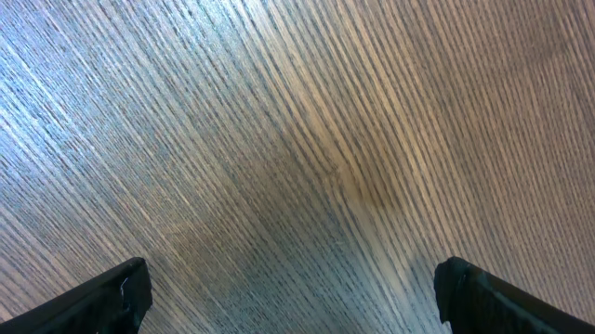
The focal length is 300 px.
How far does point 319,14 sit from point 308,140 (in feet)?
0.14

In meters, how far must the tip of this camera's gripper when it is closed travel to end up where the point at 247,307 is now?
0.04

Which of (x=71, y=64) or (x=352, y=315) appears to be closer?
(x=71, y=64)

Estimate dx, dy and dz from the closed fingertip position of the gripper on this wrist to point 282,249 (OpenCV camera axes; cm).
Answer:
(-0.5, -0.3, 2.0)

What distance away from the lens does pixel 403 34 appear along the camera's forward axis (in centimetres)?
10.6

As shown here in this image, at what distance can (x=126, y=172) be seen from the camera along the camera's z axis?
103mm

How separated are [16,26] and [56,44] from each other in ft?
0.04

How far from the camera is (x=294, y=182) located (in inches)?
4.36

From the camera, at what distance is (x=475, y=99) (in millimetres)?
114

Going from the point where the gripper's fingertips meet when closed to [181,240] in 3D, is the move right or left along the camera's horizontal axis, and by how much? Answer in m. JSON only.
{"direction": "left", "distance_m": 0.042}

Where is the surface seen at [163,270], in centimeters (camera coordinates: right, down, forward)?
(-5.0, 3.8, 11.2)

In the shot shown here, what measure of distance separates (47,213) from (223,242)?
2.38 inches

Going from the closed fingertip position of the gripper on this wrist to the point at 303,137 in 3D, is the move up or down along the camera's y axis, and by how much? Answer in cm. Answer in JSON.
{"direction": "up", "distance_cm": 4.4}

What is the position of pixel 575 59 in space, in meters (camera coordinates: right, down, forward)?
(0.108, -0.042, 0.116)

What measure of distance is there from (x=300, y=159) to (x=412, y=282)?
71mm

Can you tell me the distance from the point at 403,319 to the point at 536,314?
77 mm

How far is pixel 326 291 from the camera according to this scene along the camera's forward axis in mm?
121

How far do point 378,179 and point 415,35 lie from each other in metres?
0.05

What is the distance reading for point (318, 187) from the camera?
0.369 feet

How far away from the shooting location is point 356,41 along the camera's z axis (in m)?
0.10

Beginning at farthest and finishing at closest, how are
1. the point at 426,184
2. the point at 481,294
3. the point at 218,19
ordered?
the point at 426,184, the point at 218,19, the point at 481,294

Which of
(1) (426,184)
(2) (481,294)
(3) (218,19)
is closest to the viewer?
(2) (481,294)

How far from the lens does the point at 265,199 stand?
11.1 centimetres

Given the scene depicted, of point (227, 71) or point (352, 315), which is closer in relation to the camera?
point (227, 71)

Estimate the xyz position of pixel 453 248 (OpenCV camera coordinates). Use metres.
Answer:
(0.064, 0.034, 0.125)

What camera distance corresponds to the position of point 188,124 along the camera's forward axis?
10.3 cm

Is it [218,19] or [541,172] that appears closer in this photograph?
[218,19]
